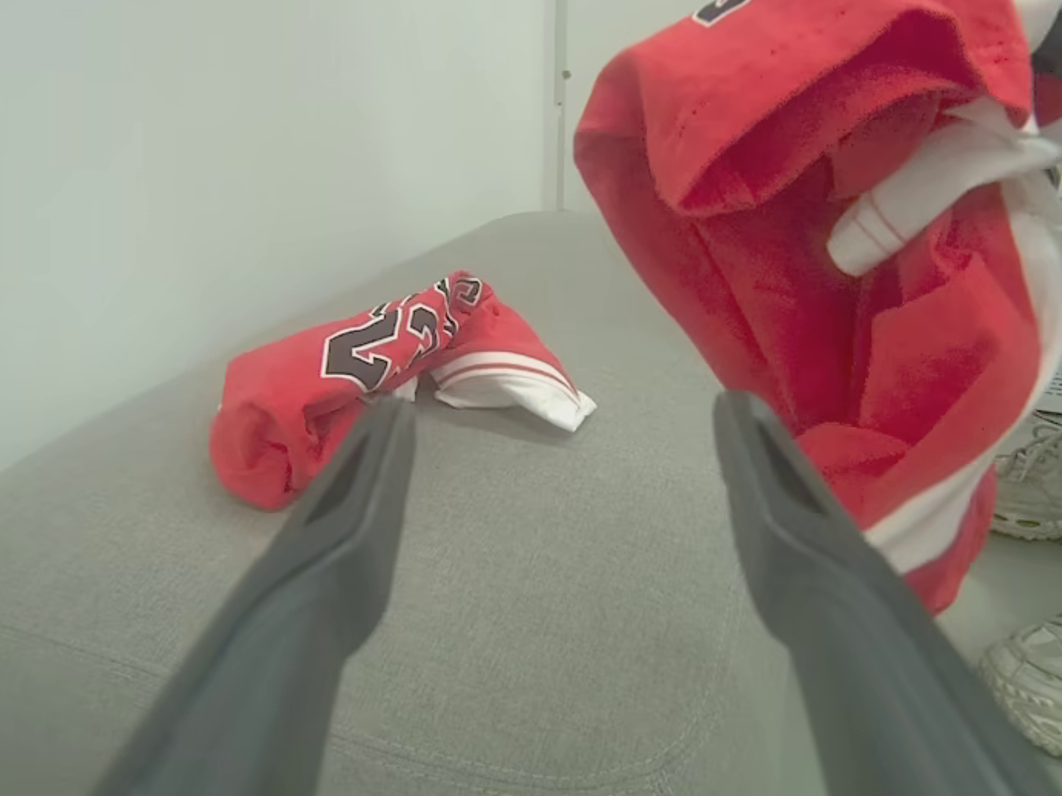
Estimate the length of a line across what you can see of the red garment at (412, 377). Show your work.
True span: about 21.7 cm
Edges: (210, 431), (541, 343)
Span in the image = sqrt((541 - 210)^2 + (431 - 343)^2) = 342 px
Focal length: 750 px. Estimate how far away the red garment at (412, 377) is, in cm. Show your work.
Distance from the camera = focal length * true span / span in the image = 750 * 21.7 / 342 = 47.6 cm
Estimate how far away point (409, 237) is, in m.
1.249
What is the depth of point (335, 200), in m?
1.040
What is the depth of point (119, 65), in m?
0.682
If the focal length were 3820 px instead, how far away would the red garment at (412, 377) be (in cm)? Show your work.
Distance from the camera = focal length * true span / span in the image = 3820 * 21.7 / 342 = 242.4 cm
